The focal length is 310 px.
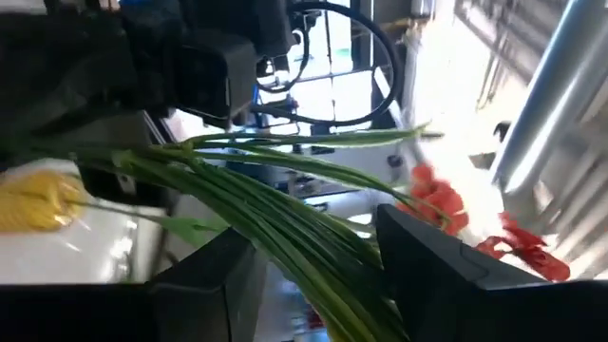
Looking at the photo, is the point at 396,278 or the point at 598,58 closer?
the point at 396,278

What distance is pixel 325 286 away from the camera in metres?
0.088

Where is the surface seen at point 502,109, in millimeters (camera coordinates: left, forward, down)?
(-1983, 3039, -591)

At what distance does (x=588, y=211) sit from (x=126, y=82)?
11.761 feet

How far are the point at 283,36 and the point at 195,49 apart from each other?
7.4 cm

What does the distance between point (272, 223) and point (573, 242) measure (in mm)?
3779

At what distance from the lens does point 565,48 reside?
2.002 meters

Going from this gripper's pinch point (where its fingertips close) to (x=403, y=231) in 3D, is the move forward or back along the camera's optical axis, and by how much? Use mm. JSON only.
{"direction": "back", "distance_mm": 24}

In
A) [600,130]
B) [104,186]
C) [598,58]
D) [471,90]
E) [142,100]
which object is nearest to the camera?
[142,100]

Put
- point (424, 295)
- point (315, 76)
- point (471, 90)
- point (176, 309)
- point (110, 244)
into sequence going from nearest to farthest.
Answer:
point (176, 309) → point (424, 295) → point (110, 244) → point (471, 90) → point (315, 76)

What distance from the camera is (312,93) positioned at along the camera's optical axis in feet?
15.863

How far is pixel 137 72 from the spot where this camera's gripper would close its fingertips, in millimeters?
144

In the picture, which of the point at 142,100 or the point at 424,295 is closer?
the point at 424,295

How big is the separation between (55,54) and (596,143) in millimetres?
3370

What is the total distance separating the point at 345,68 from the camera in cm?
466.4

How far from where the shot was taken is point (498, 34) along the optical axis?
2927mm

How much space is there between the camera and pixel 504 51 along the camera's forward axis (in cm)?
288.7

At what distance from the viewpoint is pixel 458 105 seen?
3.635 meters

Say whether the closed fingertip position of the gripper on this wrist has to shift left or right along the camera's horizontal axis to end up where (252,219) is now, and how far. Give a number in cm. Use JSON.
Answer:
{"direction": "left", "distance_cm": 2.6}

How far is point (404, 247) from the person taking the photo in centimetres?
8.5

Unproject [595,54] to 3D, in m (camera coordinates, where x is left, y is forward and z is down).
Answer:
(-1.855, 1.935, -0.726)

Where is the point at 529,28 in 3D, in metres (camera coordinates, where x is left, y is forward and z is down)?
(-1.955, 2.623, -1.209)

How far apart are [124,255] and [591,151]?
3.305 m

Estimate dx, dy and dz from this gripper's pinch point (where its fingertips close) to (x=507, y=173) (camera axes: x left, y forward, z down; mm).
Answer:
(-1944, 2803, 24)

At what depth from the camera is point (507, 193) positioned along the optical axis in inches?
115.82

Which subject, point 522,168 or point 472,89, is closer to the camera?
point 522,168

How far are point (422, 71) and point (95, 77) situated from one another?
179.22 inches
